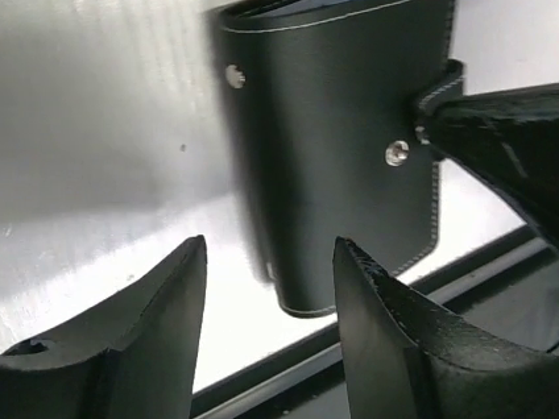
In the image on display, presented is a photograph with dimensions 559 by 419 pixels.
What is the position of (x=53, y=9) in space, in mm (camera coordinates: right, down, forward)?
(-52, -46, 114)

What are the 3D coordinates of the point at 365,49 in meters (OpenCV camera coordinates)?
(0.025, -0.047, 0.145)

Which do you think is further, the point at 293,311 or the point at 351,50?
the point at 293,311

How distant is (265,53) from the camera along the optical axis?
5.18 inches

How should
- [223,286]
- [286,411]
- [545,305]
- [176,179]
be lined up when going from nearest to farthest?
[176,179] → [223,286] → [286,411] → [545,305]

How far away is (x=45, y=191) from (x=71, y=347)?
0.075 meters

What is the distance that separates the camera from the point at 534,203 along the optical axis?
142mm

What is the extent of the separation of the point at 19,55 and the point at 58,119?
1.8 centimetres

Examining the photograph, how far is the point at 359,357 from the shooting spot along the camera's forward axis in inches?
4.23

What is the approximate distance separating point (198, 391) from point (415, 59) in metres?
0.147

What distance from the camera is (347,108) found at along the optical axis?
0.497 ft

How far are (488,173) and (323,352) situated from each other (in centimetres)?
12.3

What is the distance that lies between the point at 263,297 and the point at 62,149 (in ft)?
0.315

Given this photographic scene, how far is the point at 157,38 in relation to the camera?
129 millimetres

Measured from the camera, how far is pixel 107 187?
14.2cm

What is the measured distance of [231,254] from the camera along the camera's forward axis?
17.8 centimetres

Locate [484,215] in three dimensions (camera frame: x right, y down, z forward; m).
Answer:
(0.102, 0.003, 0.254)

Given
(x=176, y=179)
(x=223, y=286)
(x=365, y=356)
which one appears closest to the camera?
(x=365, y=356)

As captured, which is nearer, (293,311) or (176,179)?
(176,179)

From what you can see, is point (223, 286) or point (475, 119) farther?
point (223, 286)

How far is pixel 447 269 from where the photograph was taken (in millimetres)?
259

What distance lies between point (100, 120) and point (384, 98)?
0.084 metres

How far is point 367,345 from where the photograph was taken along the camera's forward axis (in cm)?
9.9
